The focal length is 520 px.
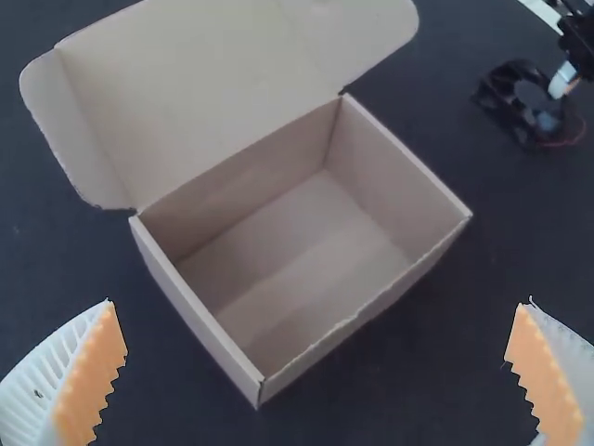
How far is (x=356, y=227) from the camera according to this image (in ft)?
1.336

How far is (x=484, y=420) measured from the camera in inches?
13.63

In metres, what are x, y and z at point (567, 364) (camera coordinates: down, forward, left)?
(0.029, 0.096, -0.054)

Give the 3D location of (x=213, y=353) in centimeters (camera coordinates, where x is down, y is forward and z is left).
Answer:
(7.9, 32.0, 6.9)

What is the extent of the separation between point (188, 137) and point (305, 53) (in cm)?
10.4

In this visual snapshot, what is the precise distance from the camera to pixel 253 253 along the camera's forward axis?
0.384 metres

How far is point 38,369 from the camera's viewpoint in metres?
0.093

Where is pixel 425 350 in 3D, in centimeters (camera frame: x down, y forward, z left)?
(8.8, 36.8, -7.9)

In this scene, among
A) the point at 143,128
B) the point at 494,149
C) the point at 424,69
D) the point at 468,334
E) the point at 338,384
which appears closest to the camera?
the point at 143,128

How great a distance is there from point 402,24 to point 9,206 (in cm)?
35.0

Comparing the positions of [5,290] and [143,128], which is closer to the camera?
[143,128]

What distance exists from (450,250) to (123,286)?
0.262 metres

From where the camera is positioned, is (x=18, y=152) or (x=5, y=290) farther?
(x=18, y=152)

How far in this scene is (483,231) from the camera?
16.82 inches

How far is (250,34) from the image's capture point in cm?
32.0

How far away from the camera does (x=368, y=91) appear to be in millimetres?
487

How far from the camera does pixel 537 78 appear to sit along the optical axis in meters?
0.479

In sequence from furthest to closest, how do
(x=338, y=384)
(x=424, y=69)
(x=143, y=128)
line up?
(x=424, y=69)
(x=338, y=384)
(x=143, y=128)

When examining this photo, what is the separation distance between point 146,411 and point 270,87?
23.5 centimetres

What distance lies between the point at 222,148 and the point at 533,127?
1.052 ft

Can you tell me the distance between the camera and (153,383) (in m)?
0.326

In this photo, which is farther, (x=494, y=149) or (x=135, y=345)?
(x=494, y=149)

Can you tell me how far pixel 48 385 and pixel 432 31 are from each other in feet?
1.882
